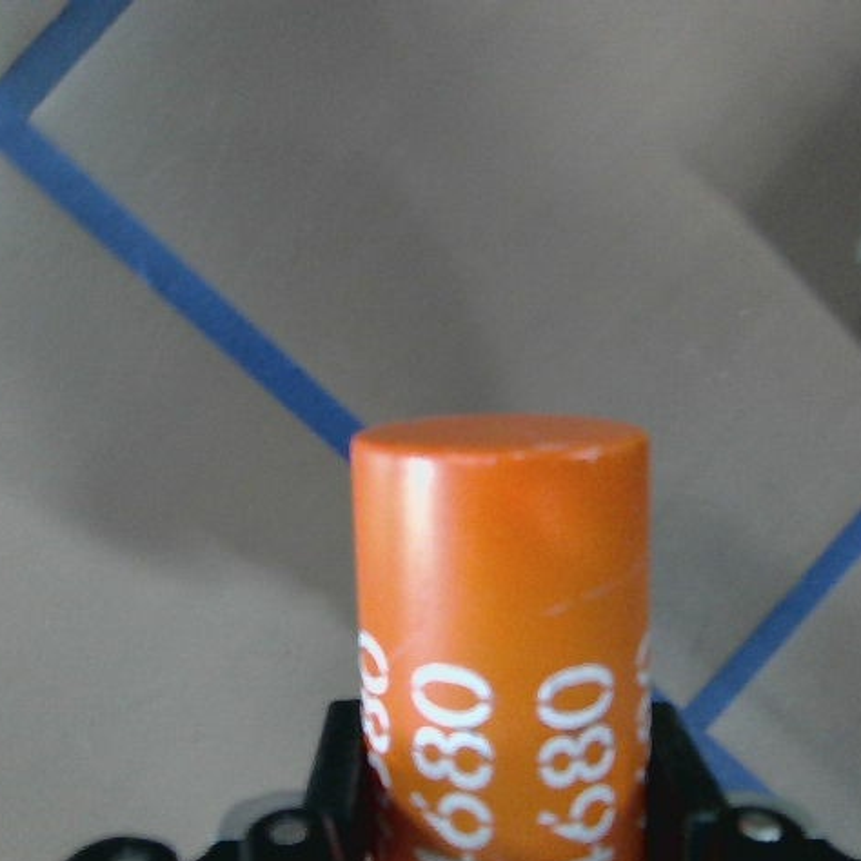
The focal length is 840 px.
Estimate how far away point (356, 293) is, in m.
0.21
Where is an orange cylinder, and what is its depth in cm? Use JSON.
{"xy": [500, 525], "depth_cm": 11.4}
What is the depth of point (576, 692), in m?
0.12
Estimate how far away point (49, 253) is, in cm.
20.1
